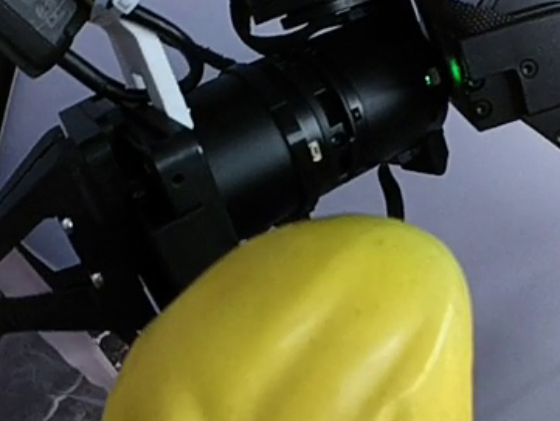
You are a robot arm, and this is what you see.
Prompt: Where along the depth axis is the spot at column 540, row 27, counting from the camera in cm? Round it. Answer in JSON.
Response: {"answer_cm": 15}

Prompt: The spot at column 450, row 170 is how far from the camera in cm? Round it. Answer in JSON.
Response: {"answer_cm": 50}

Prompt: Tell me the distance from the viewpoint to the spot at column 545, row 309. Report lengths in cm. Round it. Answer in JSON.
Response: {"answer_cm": 50}

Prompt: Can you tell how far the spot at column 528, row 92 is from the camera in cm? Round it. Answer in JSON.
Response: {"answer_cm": 16}

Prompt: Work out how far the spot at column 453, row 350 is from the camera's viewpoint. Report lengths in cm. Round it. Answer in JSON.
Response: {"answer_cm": 7}

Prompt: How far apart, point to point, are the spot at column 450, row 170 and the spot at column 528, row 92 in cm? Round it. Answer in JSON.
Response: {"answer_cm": 35}

